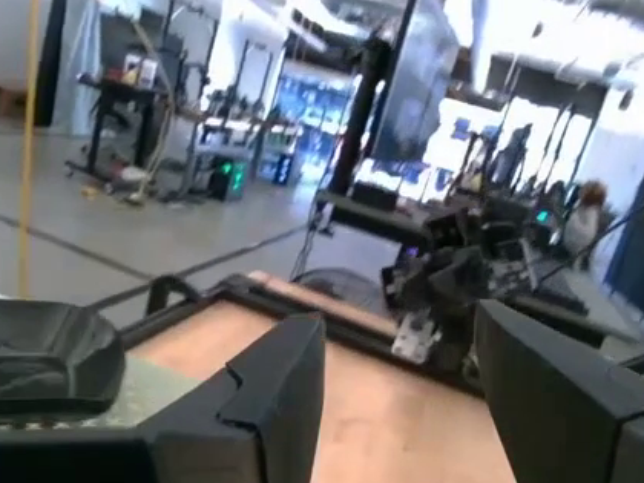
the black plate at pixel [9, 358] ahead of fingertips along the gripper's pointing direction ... 9.2 centimetres
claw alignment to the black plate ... 16.3 centimetres to the left, then 7.4 centimetres down
